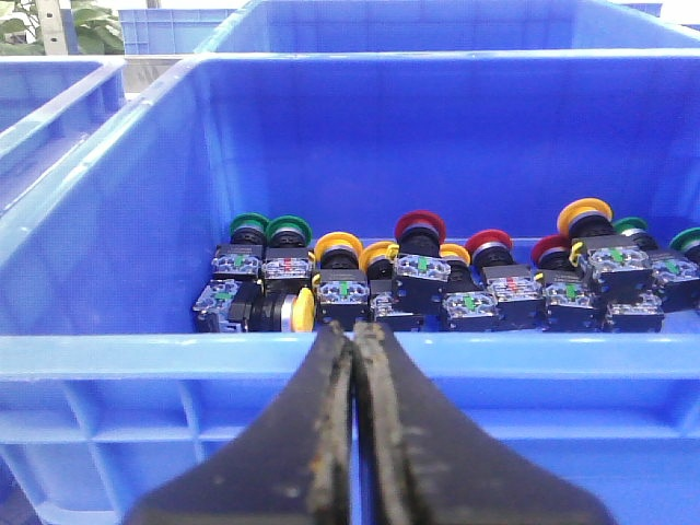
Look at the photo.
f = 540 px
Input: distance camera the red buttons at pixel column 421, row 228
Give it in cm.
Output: about 38.4 cm
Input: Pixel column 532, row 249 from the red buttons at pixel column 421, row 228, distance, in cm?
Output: about 10.4 cm
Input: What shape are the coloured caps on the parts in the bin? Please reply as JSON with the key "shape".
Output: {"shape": "round"}
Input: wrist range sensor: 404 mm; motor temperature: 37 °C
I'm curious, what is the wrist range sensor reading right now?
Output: The wrist range sensor reads 404 mm.
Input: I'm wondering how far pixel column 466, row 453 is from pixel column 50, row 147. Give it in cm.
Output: about 29.8 cm
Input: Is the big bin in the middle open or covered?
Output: It is open, with no lid on it.
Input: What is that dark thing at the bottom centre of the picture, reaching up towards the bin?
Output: the robot's gripper fingers
